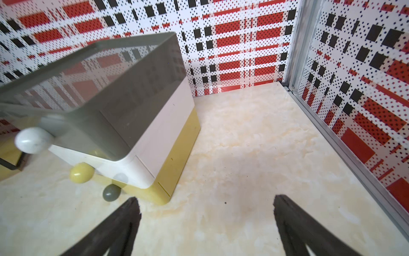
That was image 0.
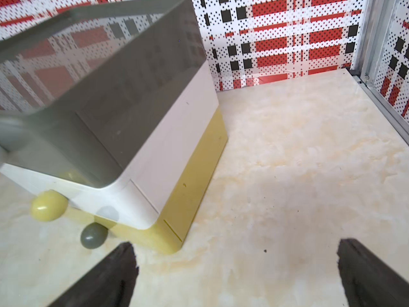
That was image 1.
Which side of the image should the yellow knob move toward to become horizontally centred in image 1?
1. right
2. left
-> 1
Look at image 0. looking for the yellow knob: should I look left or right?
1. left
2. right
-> 1
